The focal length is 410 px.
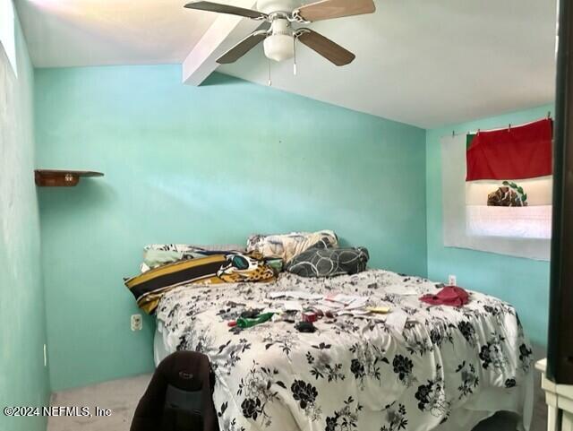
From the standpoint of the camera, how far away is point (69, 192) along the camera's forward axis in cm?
290

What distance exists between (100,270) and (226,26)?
1.92 meters

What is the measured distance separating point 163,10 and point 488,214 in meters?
3.09

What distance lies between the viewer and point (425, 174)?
14.3 ft

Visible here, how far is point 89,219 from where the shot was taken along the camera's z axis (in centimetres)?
297

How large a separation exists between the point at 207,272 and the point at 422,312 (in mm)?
1499

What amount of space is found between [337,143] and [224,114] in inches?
44.5

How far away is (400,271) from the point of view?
4.24m

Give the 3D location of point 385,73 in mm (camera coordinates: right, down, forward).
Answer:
(733, -1047, 3039)

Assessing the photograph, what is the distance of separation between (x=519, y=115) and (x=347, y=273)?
198 centimetres

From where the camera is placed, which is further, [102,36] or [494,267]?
[494,267]

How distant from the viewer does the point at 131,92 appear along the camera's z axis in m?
3.08

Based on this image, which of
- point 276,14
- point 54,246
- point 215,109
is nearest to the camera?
point 276,14

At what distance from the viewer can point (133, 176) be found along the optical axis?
3104mm

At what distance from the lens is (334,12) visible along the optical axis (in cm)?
174

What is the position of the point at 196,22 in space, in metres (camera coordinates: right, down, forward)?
(-0.53, -1.12, 2.40)

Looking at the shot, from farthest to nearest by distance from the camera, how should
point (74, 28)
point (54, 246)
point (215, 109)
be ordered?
point (215, 109) > point (54, 246) > point (74, 28)

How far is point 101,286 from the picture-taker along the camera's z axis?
301 centimetres

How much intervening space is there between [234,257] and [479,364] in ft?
5.68

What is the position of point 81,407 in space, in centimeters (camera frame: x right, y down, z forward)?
(-132, 123, 264)

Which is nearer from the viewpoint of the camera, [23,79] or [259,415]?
[259,415]

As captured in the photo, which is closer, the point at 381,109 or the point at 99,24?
the point at 99,24

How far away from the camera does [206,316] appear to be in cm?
211
